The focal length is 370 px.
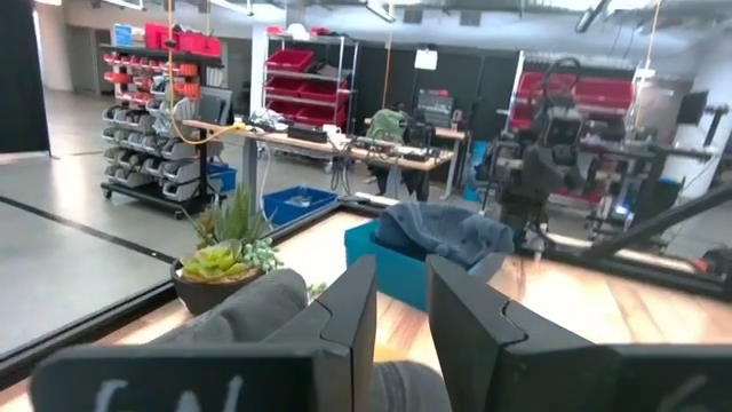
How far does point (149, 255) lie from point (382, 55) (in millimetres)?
3748

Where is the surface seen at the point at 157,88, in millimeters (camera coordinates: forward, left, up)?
(2772, 1599, 914)

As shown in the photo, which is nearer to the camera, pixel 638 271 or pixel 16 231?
pixel 638 271

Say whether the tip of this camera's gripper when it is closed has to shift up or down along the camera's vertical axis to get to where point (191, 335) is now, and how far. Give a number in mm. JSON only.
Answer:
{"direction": "down", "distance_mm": 58}

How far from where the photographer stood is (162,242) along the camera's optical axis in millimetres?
2583

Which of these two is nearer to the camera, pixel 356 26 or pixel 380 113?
pixel 380 113

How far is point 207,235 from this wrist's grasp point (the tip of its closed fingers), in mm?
375

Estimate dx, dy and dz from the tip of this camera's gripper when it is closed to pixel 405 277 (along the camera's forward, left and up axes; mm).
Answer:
(373, -37, -69)

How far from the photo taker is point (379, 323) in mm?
444

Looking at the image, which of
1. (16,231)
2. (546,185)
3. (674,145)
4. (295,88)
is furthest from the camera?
(295,88)

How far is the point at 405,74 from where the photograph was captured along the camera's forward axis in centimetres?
476.8

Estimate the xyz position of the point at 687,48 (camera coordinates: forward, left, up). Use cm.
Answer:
(374.0, -325.2, 164.3)

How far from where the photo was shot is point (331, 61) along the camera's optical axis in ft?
16.557

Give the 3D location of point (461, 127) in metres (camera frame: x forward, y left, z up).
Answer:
(4.538, -1.133, 1.008)

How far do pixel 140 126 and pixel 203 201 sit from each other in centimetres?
75.9

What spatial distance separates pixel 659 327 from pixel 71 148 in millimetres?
5803

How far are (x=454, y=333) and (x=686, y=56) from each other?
202.11 inches

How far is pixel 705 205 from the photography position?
1.952 feet

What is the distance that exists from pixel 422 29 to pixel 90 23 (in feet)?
15.296

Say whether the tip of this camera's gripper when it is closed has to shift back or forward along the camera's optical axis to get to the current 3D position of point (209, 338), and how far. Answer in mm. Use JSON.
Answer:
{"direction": "forward", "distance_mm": 98}

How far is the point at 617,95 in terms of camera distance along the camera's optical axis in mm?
3593

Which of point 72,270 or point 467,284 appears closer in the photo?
point 467,284

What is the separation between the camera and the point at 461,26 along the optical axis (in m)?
4.533

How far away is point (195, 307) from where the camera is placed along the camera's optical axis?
1.276 feet

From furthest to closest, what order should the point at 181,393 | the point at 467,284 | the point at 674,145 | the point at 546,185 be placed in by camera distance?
the point at 674,145
the point at 546,185
the point at 467,284
the point at 181,393

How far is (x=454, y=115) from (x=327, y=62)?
1.896 metres

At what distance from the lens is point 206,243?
0.425 meters
